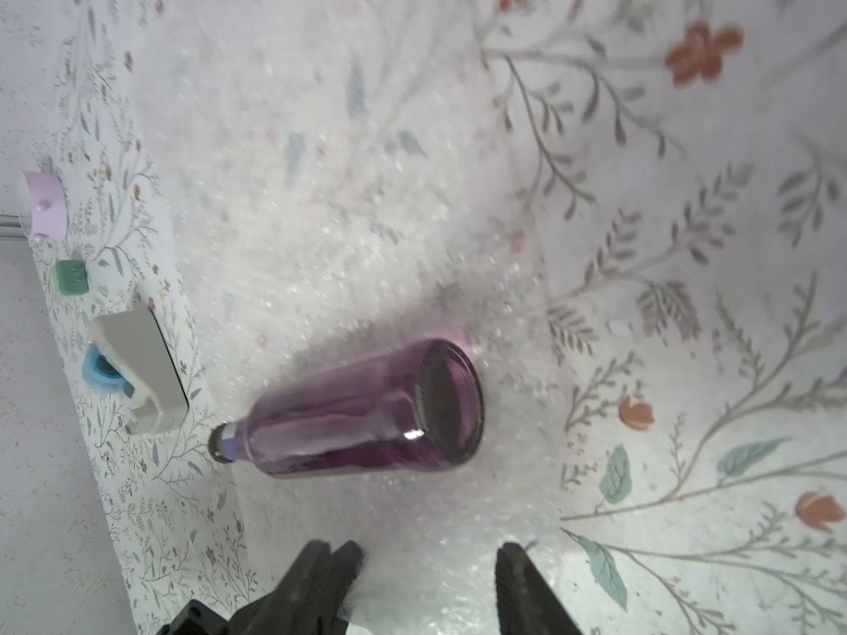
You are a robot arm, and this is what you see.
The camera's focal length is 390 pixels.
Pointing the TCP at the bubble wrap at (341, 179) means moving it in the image up.
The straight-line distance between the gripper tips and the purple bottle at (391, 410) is 7.2cm.
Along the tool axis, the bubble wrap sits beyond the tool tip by 17.8cm.
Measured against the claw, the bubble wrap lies left.
